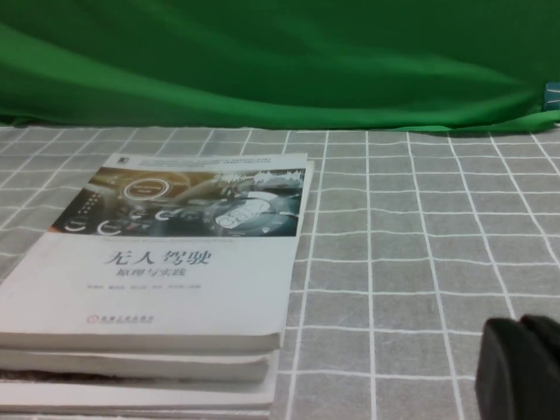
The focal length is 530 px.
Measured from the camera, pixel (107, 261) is 0.39 m away.
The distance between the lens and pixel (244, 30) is 0.61 m.
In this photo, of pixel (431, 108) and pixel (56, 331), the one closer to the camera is pixel (56, 331).
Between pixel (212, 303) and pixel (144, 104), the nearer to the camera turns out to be pixel (212, 303).
